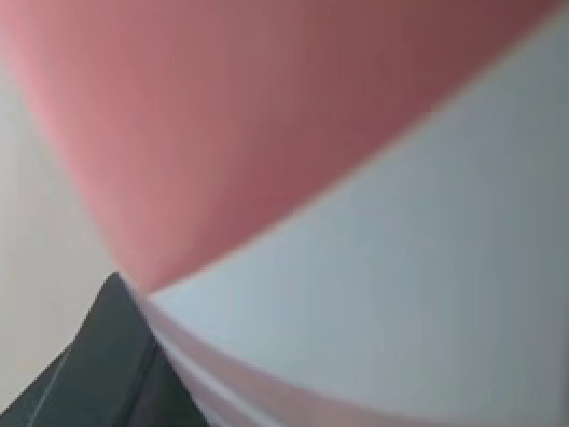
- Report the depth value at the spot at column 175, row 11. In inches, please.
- ~1.8 in
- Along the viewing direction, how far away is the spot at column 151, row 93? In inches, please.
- ~2.0 in
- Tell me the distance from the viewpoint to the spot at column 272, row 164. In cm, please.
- ~4.9 cm
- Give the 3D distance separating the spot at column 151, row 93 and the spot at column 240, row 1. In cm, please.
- ~1.0 cm
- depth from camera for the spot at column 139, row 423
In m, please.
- ~0.064 m
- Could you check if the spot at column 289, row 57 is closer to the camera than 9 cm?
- yes
